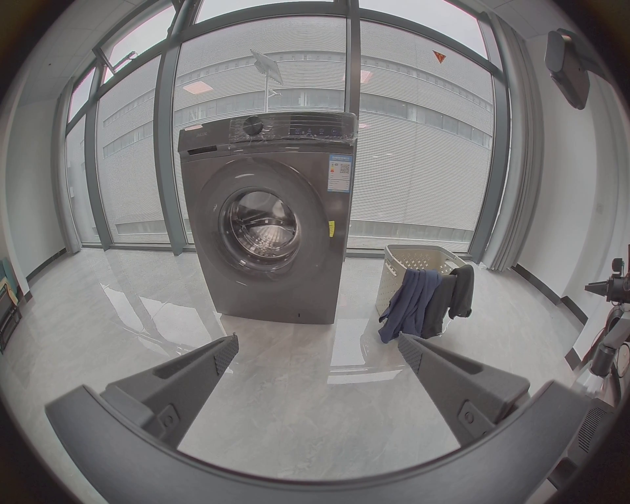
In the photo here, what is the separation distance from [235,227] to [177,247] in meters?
1.204

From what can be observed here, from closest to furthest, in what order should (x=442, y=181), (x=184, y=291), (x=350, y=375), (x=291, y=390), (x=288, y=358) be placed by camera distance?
1. (x=291, y=390)
2. (x=350, y=375)
3. (x=288, y=358)
4. (x=184, y=291)
5. (x=442, y=181)

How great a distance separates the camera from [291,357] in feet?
2.010

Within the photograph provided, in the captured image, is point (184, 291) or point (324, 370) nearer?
point (324, 370)

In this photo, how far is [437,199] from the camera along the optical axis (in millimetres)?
1244

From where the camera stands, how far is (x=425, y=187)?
3.960 ft

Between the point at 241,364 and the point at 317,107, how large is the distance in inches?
59.42

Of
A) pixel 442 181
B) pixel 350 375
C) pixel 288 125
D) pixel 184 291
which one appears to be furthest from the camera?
pixel 442 181

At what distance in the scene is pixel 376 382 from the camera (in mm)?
514

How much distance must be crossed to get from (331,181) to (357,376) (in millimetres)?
685

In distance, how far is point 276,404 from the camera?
44.2 cm

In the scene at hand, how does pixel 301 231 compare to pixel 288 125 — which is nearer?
pixel 288 125

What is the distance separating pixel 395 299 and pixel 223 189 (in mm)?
716

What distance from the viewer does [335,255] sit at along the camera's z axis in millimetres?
593

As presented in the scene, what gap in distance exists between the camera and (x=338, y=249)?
1.909 ft

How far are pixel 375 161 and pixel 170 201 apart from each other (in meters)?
1.693

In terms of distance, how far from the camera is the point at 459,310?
1.900ft

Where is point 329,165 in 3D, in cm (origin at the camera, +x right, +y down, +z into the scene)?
(4.4, -24.9, 46.2)

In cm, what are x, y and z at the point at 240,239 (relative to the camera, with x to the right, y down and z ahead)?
(-27.2, -4.7, 59.8)

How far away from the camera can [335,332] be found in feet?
2.398

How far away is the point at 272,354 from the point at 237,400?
22.3cm

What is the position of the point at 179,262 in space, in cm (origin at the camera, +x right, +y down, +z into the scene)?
(-114.9, 8.7, 122.1)

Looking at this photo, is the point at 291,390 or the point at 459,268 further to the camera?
the point at 459,268
